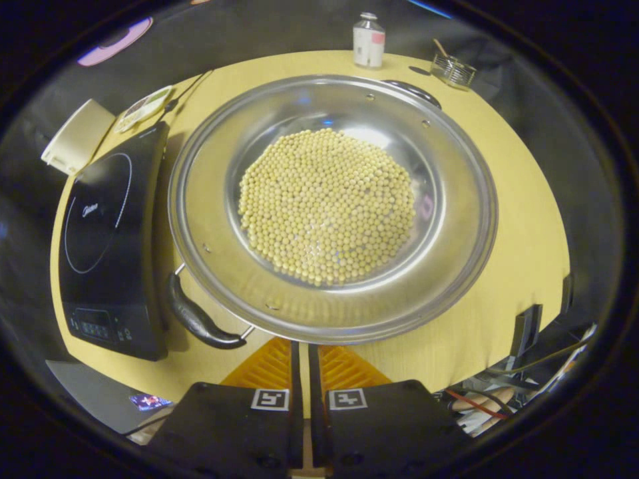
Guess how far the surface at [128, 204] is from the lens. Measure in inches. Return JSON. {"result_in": 7.0}
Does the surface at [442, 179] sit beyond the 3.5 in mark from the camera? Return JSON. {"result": true}
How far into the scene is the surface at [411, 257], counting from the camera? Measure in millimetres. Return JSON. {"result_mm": 189}
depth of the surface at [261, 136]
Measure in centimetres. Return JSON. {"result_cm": 21.3}
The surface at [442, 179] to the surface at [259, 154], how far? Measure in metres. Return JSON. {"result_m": 0.200}
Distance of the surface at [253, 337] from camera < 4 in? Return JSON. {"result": false}
